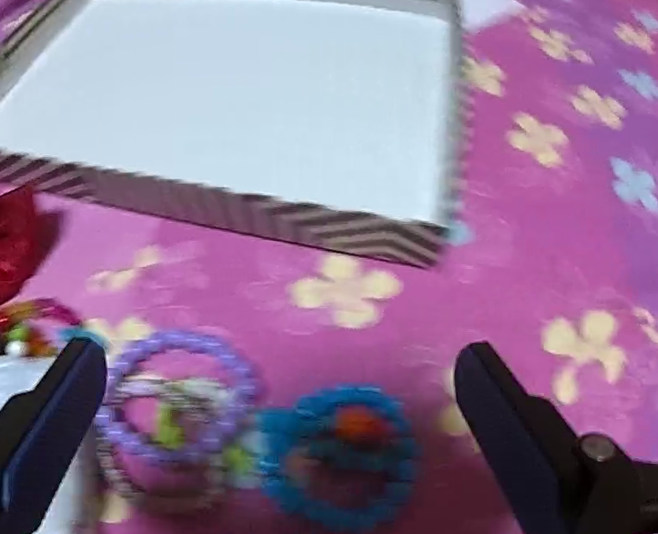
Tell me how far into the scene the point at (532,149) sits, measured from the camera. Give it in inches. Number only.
10.6

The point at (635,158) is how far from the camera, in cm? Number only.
26.8

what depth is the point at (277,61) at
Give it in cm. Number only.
30.4

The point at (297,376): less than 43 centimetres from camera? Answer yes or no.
yes

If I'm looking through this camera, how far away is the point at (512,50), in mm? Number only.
320

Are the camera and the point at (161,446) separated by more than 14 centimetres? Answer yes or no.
yes

